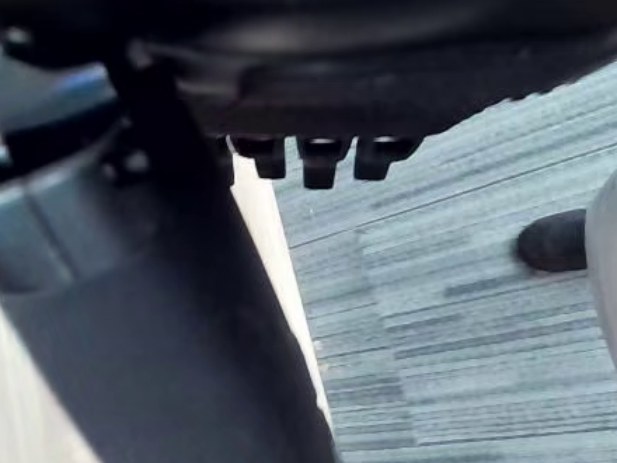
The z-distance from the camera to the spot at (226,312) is 5.1 cm.
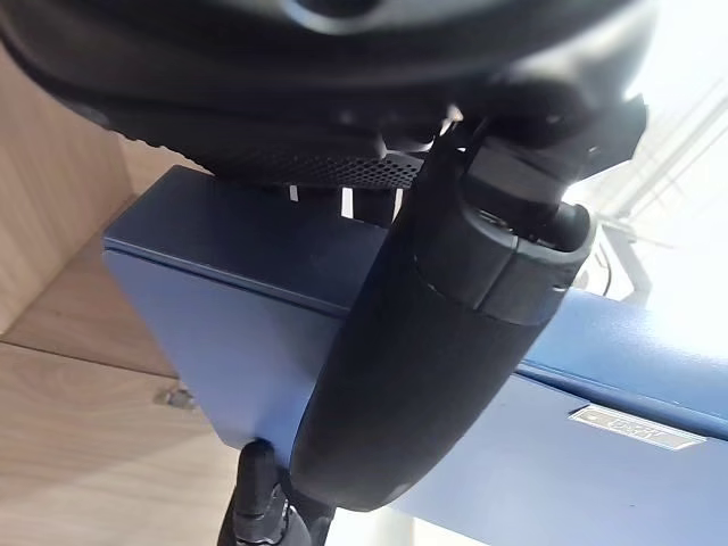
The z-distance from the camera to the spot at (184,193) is 9.4 cm.
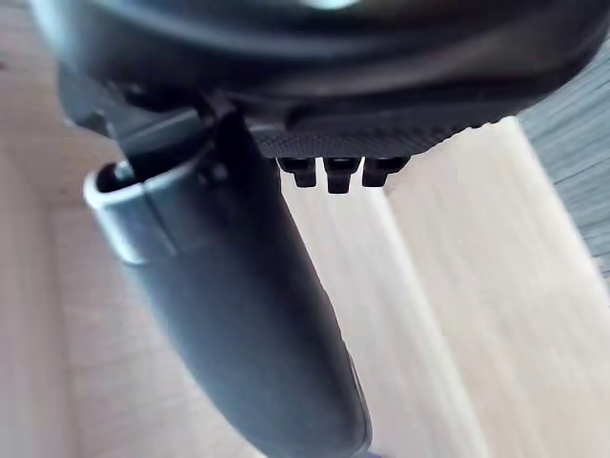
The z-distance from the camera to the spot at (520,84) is 5.1 cm.
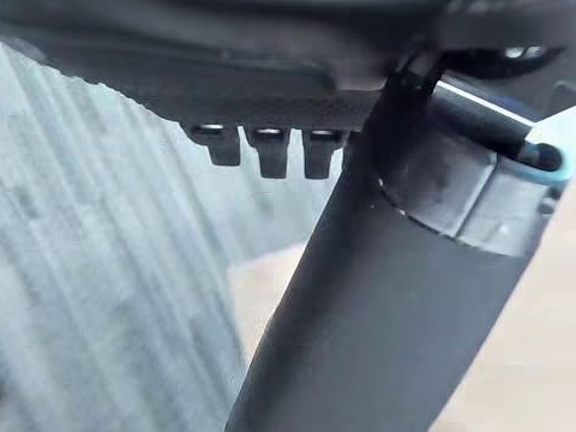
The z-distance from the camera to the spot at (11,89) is 58.7 cm.
